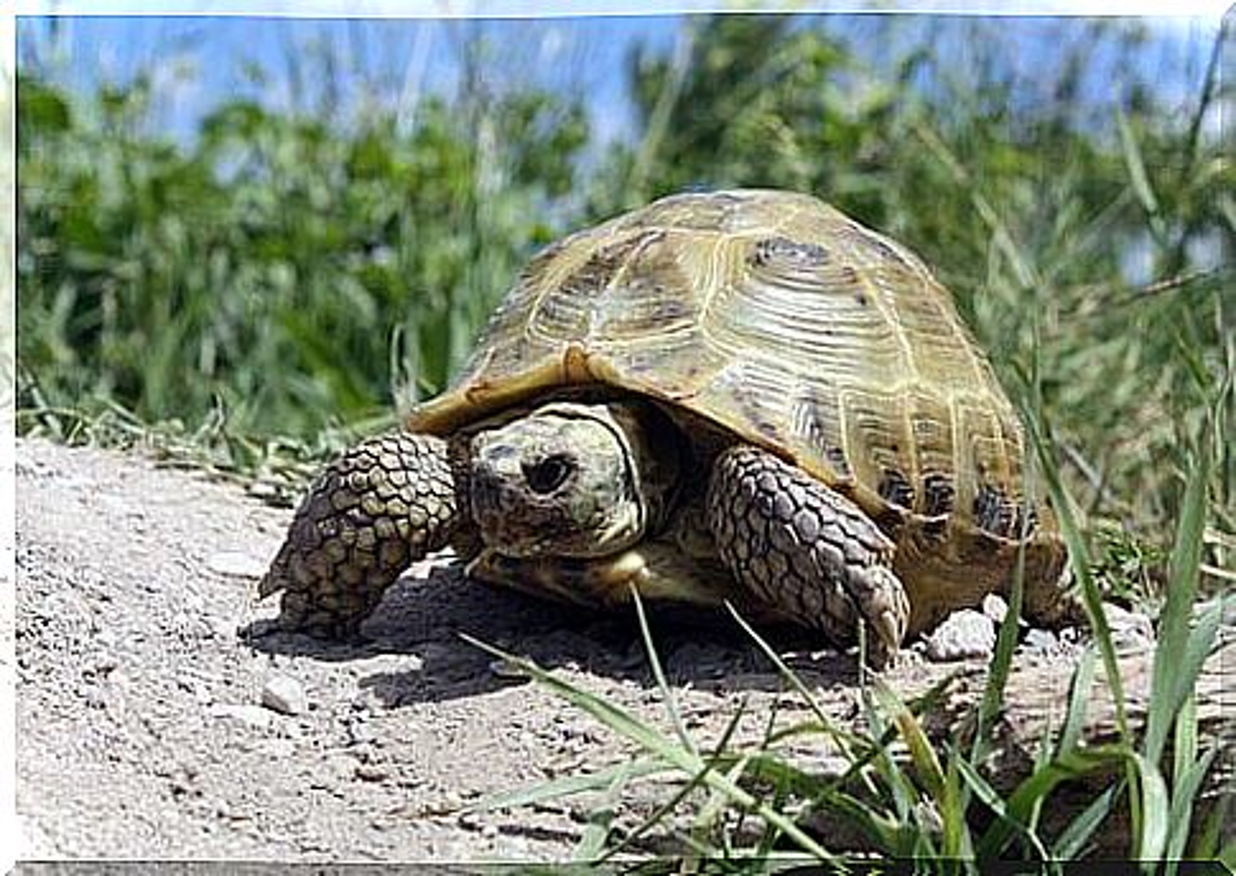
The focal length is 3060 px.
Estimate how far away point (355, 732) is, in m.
0.736
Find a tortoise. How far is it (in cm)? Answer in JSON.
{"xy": [704, 441], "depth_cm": 80.4}
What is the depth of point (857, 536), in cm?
76.5
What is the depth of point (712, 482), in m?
0.787
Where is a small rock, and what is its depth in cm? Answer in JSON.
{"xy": [962, 637], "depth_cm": 79.4}
